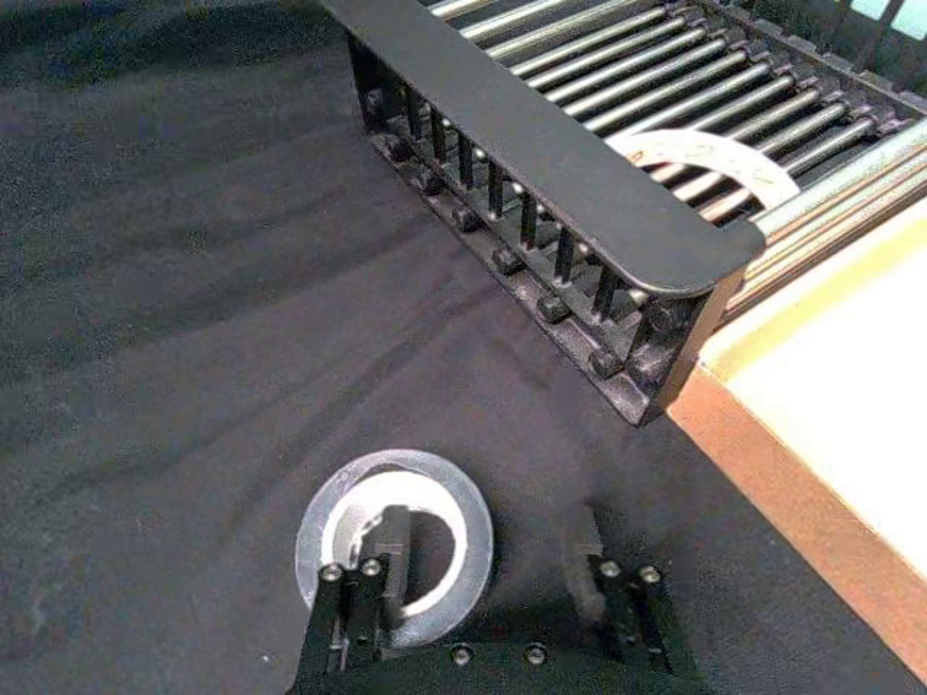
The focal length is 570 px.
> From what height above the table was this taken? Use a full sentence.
The lens's height over the table is 19 cm.
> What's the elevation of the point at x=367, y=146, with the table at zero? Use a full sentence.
The point at x=367, y=146 is 0 cm above the table.
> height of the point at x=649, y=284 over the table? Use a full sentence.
Measured up from the table, the point at x=649, y=284 is at 9 cm.
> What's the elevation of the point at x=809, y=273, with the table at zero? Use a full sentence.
Relative to the table, the height of the point at x=809, y=273 is 4 cm.
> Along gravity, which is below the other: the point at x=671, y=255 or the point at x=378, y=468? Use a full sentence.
Of the point at x=671, y=255 and the point at x=378, y=468, the point at x=378, y=468 is lower.
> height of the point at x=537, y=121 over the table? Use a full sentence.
Relative to the table, the height of the point at x=537, y=121 is 9 cm.
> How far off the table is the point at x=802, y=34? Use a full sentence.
Measured up from the table, the point at x=802, y=34 is at 2 cm.
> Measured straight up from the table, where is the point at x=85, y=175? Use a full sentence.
The point at x=85, y=175 is 0 cm above the table.
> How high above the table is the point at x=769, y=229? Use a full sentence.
Measured up from the table, the point at x=769, y=229 is at 8 cm.
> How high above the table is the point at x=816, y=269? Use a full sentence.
Measured up from the table, the point at x=816, y=269 is at 4 cm.
